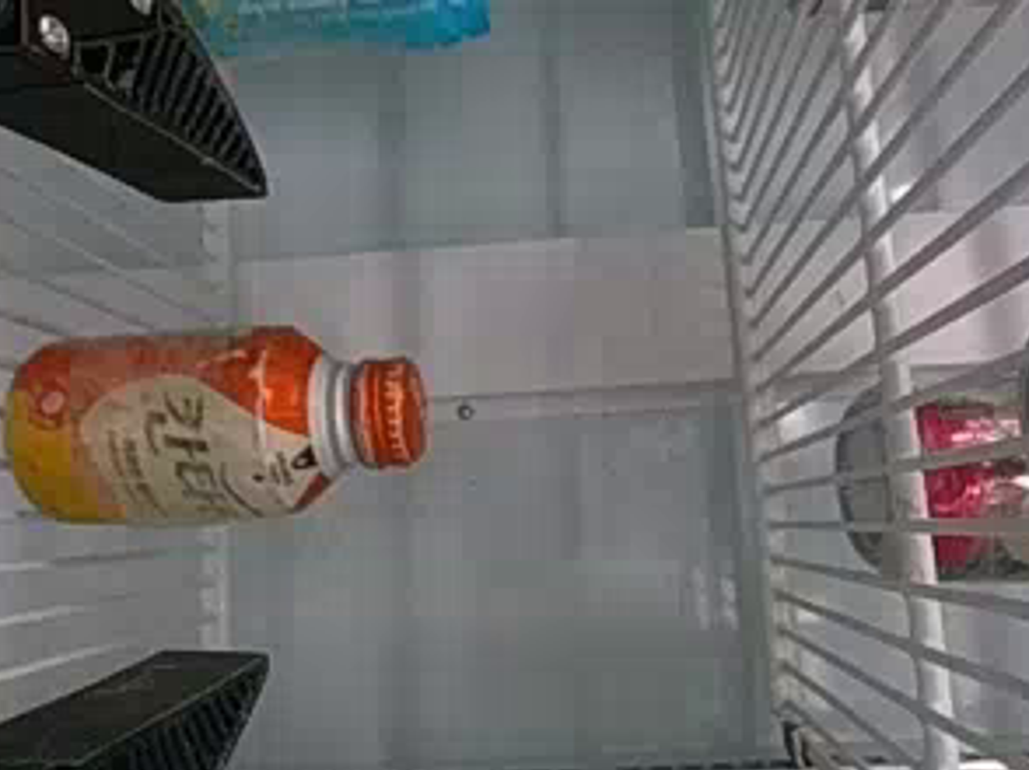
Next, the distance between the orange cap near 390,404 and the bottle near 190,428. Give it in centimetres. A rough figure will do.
I'd say 6 cm.
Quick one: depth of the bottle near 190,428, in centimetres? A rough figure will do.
Approximately 23 cm.
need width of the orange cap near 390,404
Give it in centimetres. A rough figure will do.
The orange cap near 390,404: about 2 cm.
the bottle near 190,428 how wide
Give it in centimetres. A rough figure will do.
I'd say 6 cm.
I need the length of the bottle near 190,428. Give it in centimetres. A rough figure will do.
Around 13 cm long.
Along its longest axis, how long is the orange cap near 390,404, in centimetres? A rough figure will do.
It measures roughly 3 cm.
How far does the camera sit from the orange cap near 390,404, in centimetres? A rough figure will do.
Looks like 24 cm.
